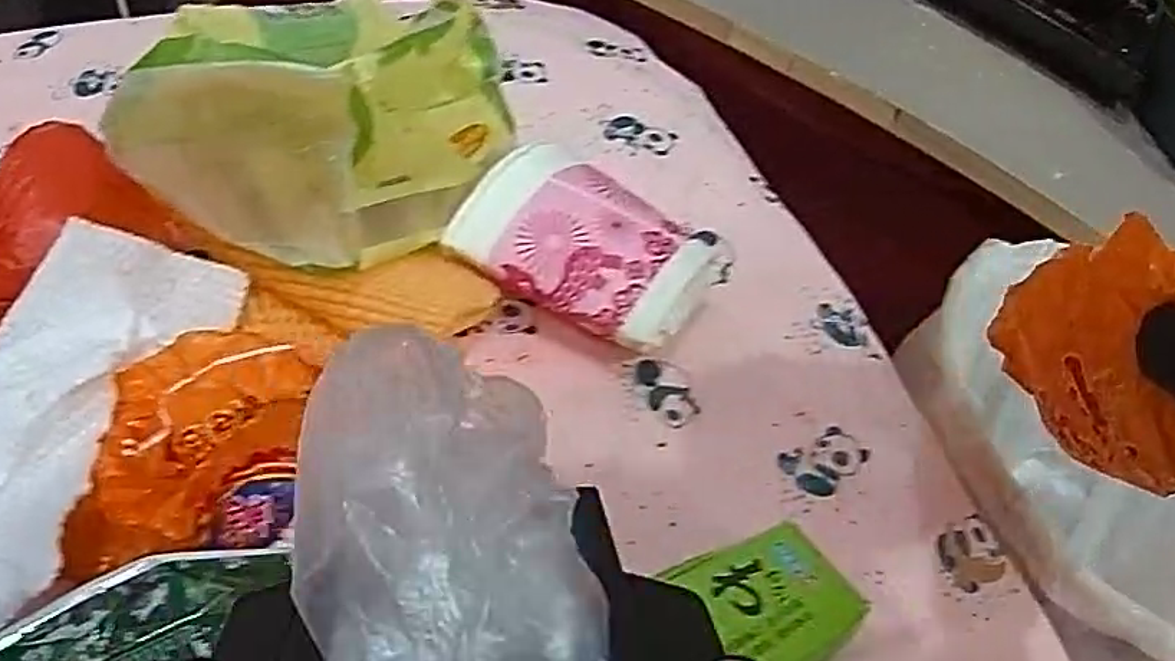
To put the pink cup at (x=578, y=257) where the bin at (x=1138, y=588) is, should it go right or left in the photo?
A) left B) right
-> B) right
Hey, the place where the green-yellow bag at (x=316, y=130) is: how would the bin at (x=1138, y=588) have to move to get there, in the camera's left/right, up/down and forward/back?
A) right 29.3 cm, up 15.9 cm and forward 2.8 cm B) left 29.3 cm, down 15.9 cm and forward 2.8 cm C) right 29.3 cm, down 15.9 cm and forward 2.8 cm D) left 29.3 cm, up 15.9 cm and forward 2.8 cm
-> D) left 29.3 cm, up 15.9 cm and forward 2.8 cm
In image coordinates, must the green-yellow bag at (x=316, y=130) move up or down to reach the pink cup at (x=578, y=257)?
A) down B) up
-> A) down
